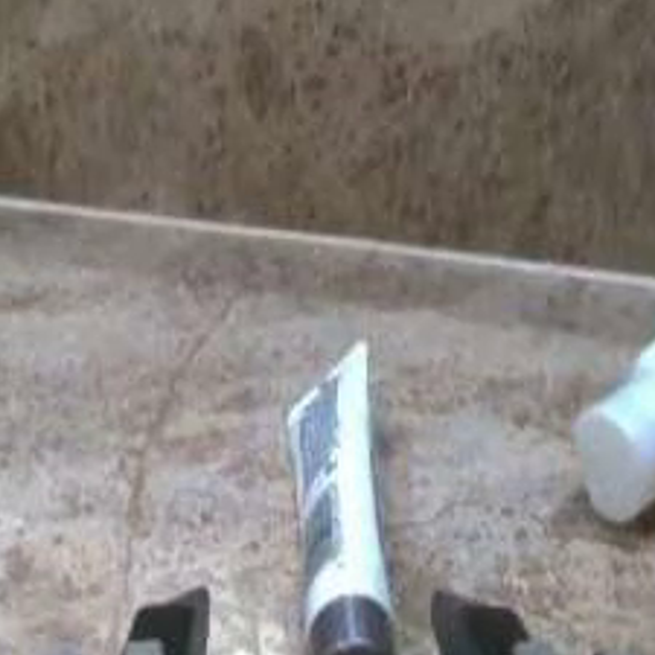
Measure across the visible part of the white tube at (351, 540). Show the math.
Physical span ~ 2.1 cm
Edges: (302, 545), (381, 538)
Apparent span = sqrt((381 - 302)**2 + (545 - 538)**2) = 79 px
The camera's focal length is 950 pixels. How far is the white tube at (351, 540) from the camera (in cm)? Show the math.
Distance from the camera = focal length * physical span / apparent span = 950 * 2.1 / 79 = 25.3 cm
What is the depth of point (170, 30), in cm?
41.4
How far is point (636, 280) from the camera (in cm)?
39.1
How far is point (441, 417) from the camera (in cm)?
32.1
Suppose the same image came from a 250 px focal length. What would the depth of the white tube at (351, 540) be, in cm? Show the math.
Distance from the camera = focal length * physical span / apparent span = 250 * 2.1 / 79 = 6.6 cm
